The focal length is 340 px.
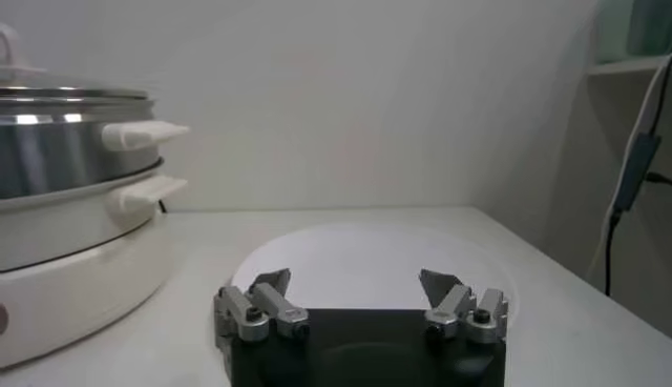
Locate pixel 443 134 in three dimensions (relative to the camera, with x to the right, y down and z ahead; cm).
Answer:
(20.0, -11.7, 66.4)

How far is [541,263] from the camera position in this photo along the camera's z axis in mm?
476

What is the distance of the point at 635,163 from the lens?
520 mm

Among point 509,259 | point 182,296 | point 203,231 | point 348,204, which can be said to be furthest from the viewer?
point 348,204

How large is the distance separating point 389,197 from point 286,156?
0.22 meters

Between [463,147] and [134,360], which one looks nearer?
[134,360]

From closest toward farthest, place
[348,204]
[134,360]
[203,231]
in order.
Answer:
[134,360], [203,231], [348,204]

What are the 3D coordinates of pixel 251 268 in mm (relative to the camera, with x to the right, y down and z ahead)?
(-105, 88, 409)

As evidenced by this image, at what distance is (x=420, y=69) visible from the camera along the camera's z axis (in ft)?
2.05

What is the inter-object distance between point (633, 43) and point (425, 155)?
0.39 meters

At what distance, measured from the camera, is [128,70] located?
605mm

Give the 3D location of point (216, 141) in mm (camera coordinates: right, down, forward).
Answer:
(-230, -100, 640)

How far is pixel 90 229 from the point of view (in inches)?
12.14

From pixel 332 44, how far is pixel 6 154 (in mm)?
480

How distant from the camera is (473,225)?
2.011 ft

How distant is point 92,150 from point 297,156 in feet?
1.26

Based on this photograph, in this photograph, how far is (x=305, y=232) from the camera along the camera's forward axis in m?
0.50

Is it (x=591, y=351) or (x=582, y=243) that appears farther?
(x=582, y=243)

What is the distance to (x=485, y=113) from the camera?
2.154 ft

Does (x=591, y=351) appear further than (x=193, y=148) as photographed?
No

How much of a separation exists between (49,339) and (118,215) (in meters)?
0.12

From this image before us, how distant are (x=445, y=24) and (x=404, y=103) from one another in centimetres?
15.1

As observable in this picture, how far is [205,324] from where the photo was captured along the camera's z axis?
349 mm
